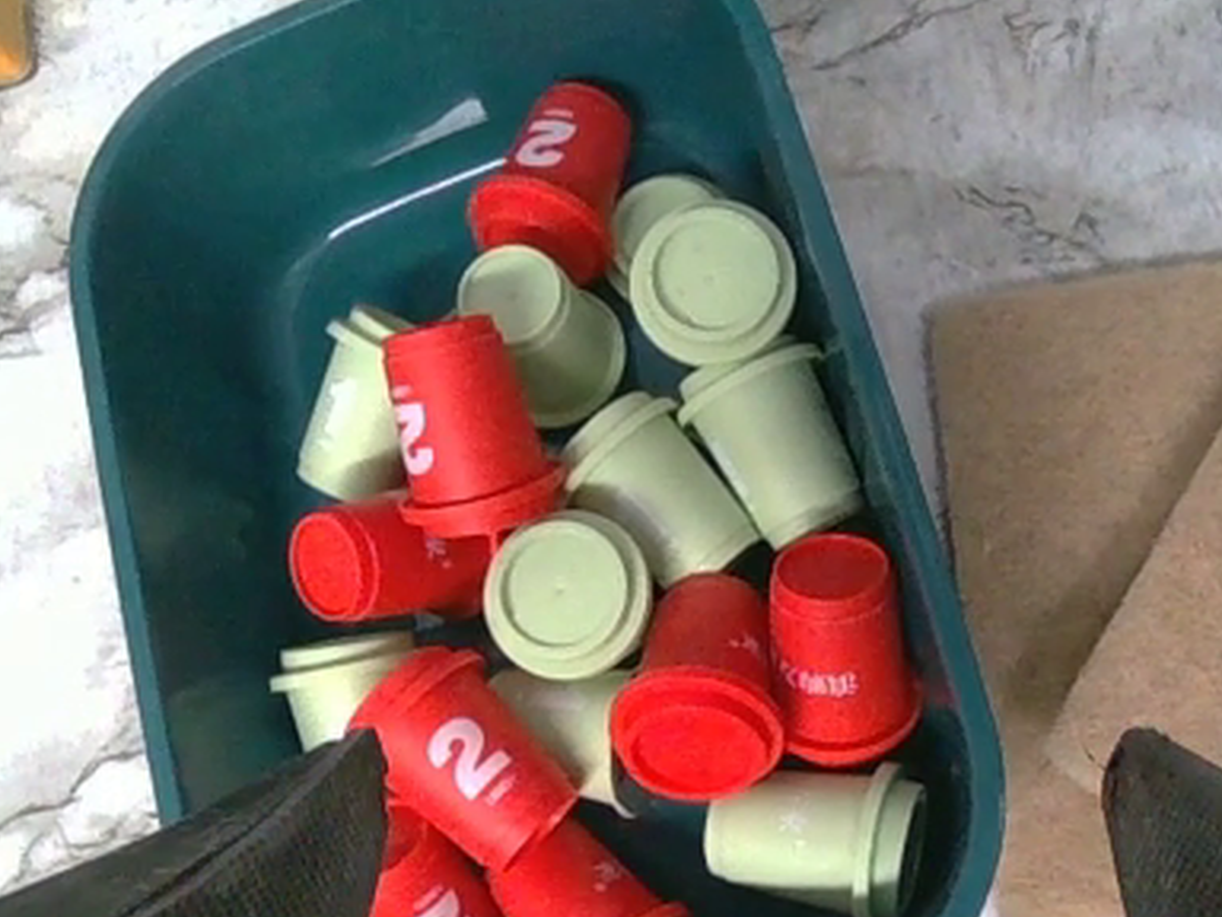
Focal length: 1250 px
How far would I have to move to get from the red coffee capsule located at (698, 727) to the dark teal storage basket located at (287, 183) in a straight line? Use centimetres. 18.0 cm.
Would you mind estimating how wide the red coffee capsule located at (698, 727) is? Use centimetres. 3.1 cm.
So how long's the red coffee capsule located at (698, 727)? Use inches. 1.8 in.
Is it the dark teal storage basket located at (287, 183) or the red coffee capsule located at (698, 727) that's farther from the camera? The dark teal storage basket.
